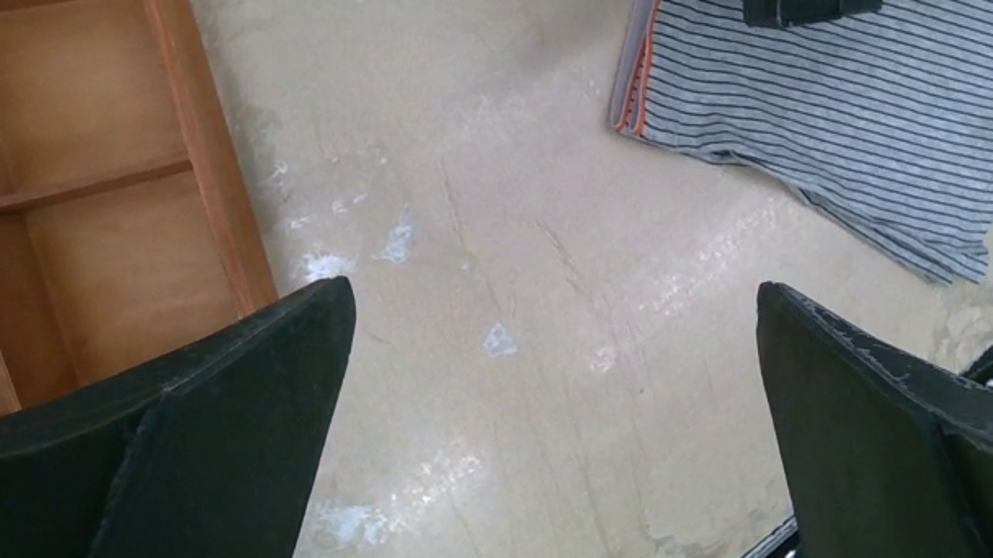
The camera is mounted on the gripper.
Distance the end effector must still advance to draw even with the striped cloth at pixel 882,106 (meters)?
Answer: 0.221 m.
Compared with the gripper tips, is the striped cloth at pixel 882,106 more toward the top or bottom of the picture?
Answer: Top.
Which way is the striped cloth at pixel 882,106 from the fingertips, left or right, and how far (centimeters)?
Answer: Right 17.7 cm.
